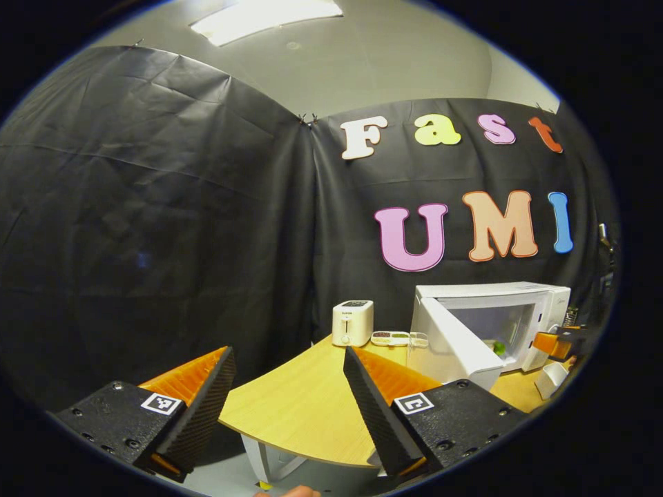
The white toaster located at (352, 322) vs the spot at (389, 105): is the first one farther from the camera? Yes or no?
No.

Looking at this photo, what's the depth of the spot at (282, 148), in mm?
Approx. 929 millimeters.

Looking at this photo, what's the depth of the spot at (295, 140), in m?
Approx. 1.06 meters.

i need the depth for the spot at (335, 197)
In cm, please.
Approx. 109 centimeters.

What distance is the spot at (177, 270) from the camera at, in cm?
Approx. 45 centimeters.

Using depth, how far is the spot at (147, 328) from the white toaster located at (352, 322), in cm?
Approx. 63 centimeters.

